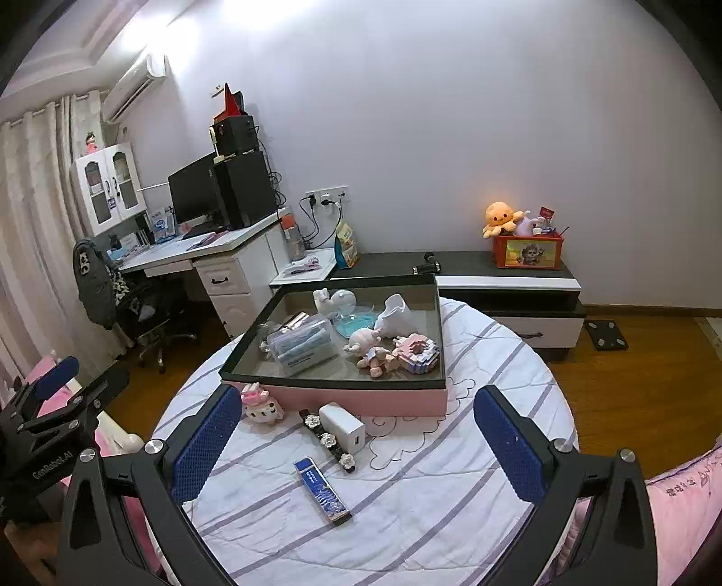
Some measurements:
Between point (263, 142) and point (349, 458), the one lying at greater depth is point (263, 142).
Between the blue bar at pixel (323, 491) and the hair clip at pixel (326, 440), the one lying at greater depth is the hair clip.
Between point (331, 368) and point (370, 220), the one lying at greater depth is point (370, 220).
